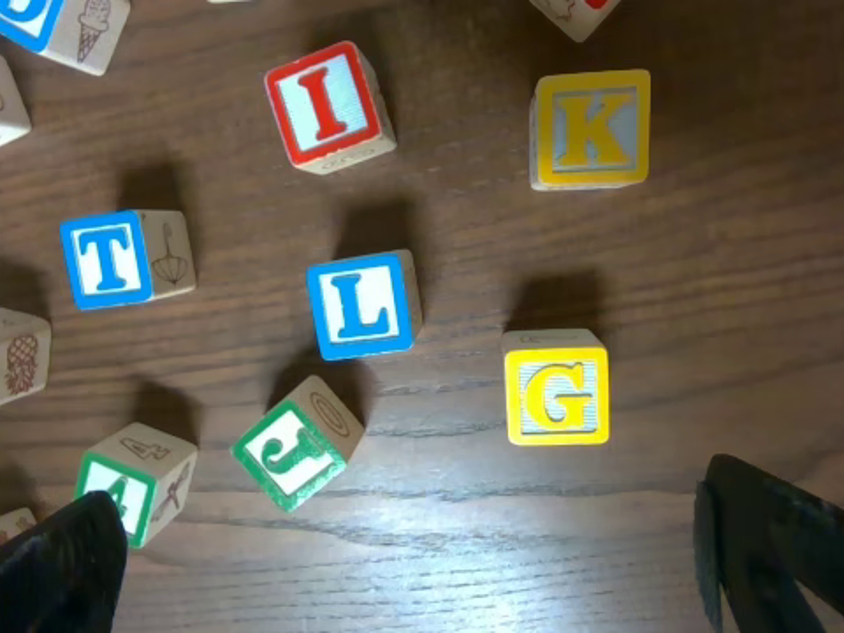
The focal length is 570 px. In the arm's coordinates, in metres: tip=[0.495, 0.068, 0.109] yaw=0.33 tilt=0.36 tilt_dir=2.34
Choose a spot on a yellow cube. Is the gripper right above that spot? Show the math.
Yellow cube: at (556, 359)
Going straight down, the gripper lands at: (444, 378)
Error right in the picture ≈ 0.036 m
Error up in the picture ≈ 0.014 m
Picture right, in the arm's axes = (cos(yaw), sin(yaw)) = (cos(0.33), sin(0.33)) = (0.946, 0.324)
Picture up, in the arm's axes = (-sin(yaw), cos(yaw)) = (-0.324, 0.946)
Move = error right × picture right + error up × picture up = 0.036 × (0.946, 0.324) + 0.014 × (-0.324, 0.946) = (0.030, 0.025) m
Goal = tip + move = (0.495, 0.068) + (0.030, 0.025) = (0.525, 0.093) m
Length of the move = √(0.030² + 0.025²) = 0.039 m
Lined up (within 0.02 m)? 0.039 ≥ 0.02, so no
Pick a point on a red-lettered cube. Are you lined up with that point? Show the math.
Red-lettered cube: at (324, 95)
Going straight down, the gripper lands at: (444, 378)
Error right in the picture ≈ -0.034 m
Error up in the picture ≈ 0.092 m
Picture right, in the arm's axes = (cos(yaw), sin(yaw)) = (cos(0.33), sin(0.33)) = (0.946, 0.324)
Picture up, in the arm's axes = (-sin(yaw), cos(yaw)) = (-0.324, 0.946)
Move = error right × picture right + error up × picture up = -0.034 × (0.946, 0.324) + 0.092 × (-0.324, 0.946) = (-0.062, 0.076) m
Goal = tip + move = (0.495, 0.068) + (-0.062, 0.076) = (0.433, 0.144) m
Length of the move = √((-0.062)² + 0.076²) = 0.098 m
Lined up (within 0.02 m)? 0.098 ≥ 0.02, so no
